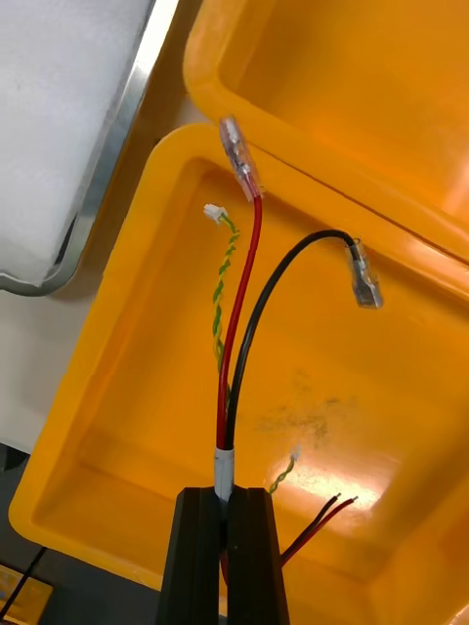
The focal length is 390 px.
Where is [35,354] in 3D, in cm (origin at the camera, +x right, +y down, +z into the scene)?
(-14.9, 3.3, 29.9)

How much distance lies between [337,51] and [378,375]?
0.707 feet

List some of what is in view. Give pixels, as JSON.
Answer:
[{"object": "black cable", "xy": [265, 294]}, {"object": "red cable", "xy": [239, 302]}]

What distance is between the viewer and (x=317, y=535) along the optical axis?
34.7 centimetres

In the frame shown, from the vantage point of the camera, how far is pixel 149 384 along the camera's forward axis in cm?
30.1

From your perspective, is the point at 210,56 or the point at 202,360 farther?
the point at 202,360

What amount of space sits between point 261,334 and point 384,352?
91mm

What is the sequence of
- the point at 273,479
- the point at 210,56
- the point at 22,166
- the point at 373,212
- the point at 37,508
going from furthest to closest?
1. the point at 273,479
2. the point at 37,508
3. the point at 22,166
4. the point at 373,212
5. the point at 210,56

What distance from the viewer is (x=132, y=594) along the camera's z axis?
1.421 meters

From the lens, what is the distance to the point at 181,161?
183 mm

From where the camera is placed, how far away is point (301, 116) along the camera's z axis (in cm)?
23.1

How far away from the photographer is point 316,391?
0.295 m

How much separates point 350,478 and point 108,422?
206mm

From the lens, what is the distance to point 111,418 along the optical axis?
0.313m

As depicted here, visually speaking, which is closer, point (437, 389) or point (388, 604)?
point (437, 389)

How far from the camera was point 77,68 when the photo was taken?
224 mm

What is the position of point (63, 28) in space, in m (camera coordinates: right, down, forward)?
(-0.093, -0.162, 0.218)

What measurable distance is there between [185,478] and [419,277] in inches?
9.75
